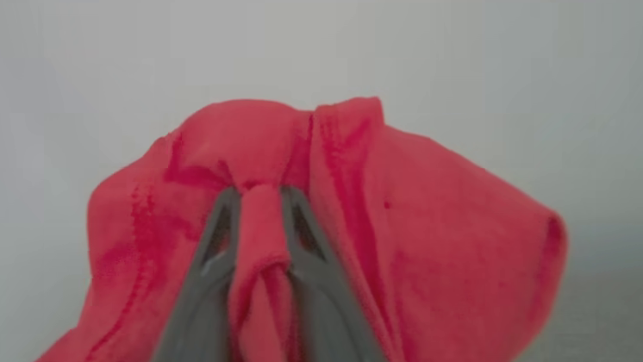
Which is further off, the spot at pixel (358, 47) or the spot at pixel (622, 187)? Use a full sentence.
Comparing the spot at pixel (358, 47) with the spot at pixel (622, 187), the object at greater depth is the spot at pixel (622, 187).
Which is further off, the spot at pixel (626, 120) or the spot at pixel (640, 228)? Use a full sentence.
Comparing the spot at pixel (626, 120) with the spot at pixel (640, 228), the object at greater depth is the spot at pixel (640, 228).
the depth at the spot at pixel (209, 12)? A rough figure will do. Use a full sentence.
In camera coordinates, the spot at pixel (209, 12) has a depth of 0.44 m.
Tell me how far into the scene the spot at pixel (377, 51) sits, measured from the camera. A rough figure will do. Use a full sentence.
The camera is separated from the spot at pixel (377, 51) by 0.44 m.
Looking at this photo, what's the depth of the spot at pixel (502, 46)? A rough figure will do. Use a full sentence.
The depth of the spot at pixel (502, 46) is 0.43 m.
